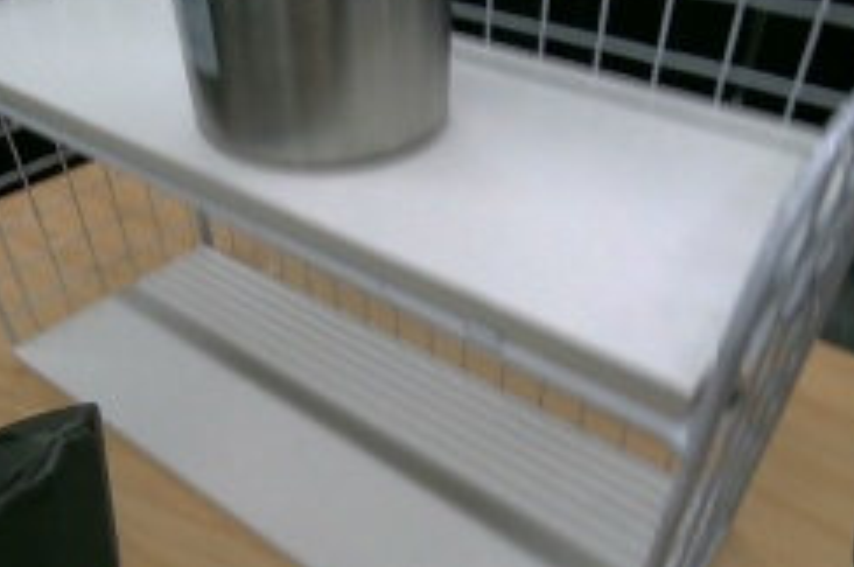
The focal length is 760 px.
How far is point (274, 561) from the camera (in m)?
0.368
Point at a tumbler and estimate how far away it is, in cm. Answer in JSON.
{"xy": [313, 43], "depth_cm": 21.0}
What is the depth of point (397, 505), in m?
0.381
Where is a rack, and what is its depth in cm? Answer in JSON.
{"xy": [586, 194], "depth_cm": 22.6}
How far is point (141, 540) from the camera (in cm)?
37.6
